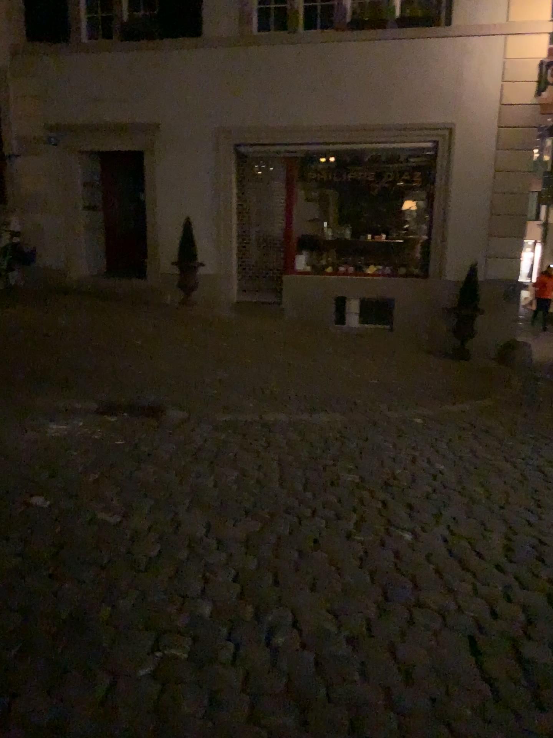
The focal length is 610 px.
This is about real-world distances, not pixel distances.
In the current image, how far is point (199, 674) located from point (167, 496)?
147 centimetres

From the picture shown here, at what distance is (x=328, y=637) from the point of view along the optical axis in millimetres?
2225

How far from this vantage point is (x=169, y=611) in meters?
2.29

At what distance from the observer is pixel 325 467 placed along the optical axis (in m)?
4.07

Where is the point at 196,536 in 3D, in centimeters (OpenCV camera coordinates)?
(-38, 84, 292)

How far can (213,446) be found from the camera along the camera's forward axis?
4.28m

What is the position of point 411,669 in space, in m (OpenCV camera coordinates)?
(0.47, 1.06, 2.10)

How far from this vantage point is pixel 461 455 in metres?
4.57

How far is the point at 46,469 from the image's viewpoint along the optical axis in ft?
11.8

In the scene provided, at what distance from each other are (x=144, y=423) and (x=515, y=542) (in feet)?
8.94

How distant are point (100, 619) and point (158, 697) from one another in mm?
445

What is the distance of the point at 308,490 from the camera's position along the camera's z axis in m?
3.64

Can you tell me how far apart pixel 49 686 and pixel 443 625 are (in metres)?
1.44

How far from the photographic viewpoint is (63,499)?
3.21 metres

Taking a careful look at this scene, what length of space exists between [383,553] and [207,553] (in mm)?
837

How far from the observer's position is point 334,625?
2.30m

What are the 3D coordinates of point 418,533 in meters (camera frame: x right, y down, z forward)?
(0.74, 0.89, 3.17)
